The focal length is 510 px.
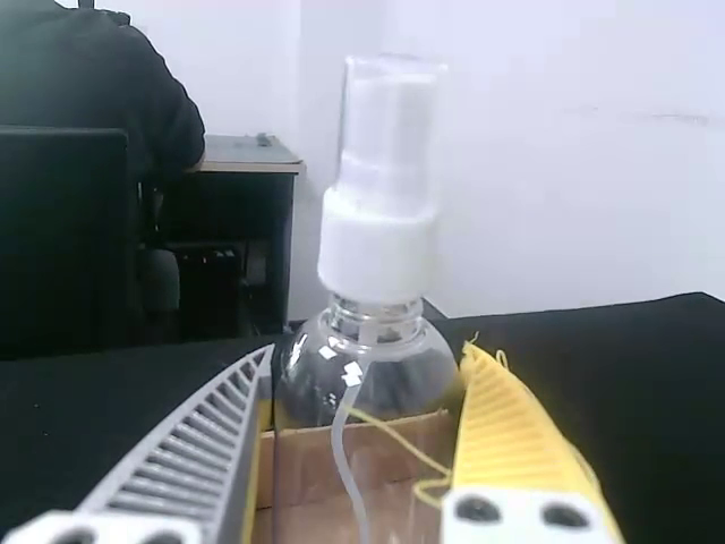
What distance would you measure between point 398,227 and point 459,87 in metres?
1.189

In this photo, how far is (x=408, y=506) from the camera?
0.114 m

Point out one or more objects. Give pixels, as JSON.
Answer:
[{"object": "clear bottle", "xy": [365, 374]}]

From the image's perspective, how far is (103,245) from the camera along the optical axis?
66.2 cm

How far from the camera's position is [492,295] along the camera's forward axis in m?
1.148

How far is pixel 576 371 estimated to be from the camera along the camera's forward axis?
53.5 cm

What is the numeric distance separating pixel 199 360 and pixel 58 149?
1.052 ft

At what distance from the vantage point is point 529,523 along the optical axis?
7.3cm

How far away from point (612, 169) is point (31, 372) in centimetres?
85.4

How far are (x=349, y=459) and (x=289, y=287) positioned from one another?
169.3cm

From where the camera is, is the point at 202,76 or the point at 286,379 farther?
the point at 202,76

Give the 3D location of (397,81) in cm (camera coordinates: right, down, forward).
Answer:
(0.9, -3.4, 9.4)

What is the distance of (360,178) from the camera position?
10.2 centimetres

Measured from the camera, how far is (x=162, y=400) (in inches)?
16.77

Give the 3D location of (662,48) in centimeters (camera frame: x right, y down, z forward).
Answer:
(46.3, -32.1, 76.2)

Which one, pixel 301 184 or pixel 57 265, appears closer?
pixel 57 265

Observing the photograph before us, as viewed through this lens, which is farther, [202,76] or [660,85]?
[202,76]

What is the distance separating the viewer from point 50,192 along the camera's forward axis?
61.4 centimetres
